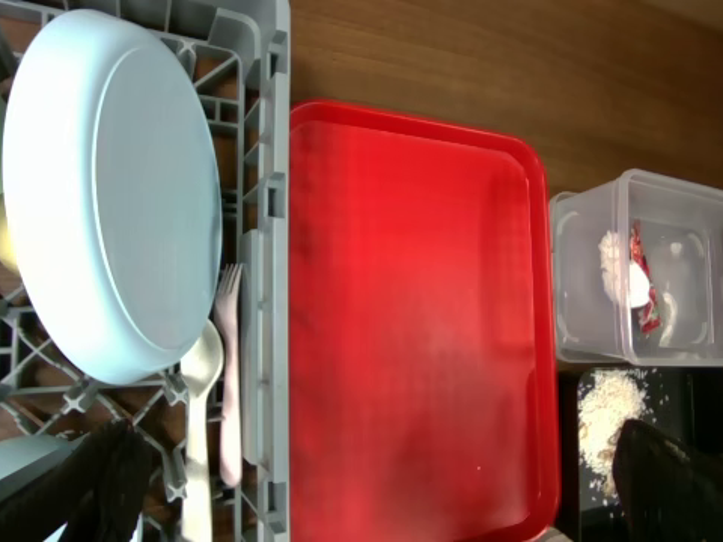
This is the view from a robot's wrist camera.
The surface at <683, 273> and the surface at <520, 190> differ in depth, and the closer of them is the surface at <520, 190>.
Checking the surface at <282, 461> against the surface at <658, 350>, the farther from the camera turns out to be the surface at <658, 350>.
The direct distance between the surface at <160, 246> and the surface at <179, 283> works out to 3 cm.
